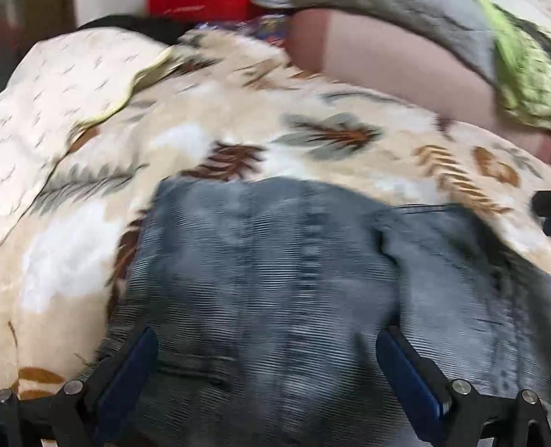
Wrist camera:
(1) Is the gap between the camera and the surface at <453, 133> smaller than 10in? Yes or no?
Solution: no
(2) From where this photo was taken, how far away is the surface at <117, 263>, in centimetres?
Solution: It's roughly 15.9cm from the lens.
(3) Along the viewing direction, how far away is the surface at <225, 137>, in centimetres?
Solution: Approximately 28.6cm.
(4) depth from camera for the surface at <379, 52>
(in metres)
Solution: 0.495m or so.
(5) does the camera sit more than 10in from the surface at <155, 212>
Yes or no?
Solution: no
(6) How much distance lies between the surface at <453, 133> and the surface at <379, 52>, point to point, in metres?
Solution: Estimated: 0.237m.
